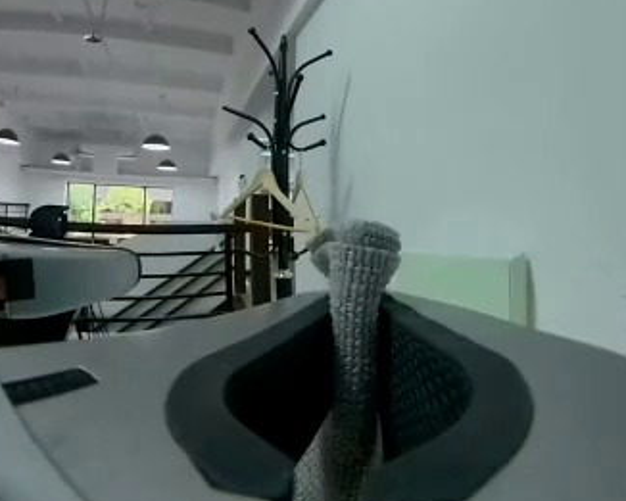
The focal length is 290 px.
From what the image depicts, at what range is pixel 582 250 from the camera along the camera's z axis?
1.084ft

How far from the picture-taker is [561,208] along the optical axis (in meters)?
0.349

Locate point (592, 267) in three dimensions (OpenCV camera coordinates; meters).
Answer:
(0.388, 0.055, 0.320)

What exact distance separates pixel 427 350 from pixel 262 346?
0.044 meters

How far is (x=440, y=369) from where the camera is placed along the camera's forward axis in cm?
7.4

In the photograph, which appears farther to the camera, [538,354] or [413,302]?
[413,302]

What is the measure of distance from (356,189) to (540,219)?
0.582m

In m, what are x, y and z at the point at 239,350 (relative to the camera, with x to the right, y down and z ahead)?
(-0.019, 0.026, 0.078)

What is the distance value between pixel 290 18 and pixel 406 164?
48.53 inches

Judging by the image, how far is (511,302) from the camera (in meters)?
0.405

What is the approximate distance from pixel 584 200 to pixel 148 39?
4.745 meters

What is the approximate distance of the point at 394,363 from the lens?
9.5 cm

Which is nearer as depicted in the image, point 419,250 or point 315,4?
point 419,250

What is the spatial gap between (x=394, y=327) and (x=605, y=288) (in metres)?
0.434

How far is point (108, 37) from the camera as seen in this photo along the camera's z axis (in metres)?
2.842

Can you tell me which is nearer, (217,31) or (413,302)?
(413,302)

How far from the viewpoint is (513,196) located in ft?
1.384

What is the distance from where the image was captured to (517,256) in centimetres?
40.8

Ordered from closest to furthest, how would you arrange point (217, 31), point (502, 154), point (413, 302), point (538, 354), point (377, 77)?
point (538, 354), point (413, 302), point (502, 154), point (377, 77), point (217, 31)

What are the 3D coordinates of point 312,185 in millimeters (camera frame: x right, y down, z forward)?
(-7, -272, 1226)

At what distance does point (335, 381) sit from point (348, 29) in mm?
1112

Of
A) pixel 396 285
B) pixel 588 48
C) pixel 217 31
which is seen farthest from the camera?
pixel 217 31

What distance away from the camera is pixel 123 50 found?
3294 mm
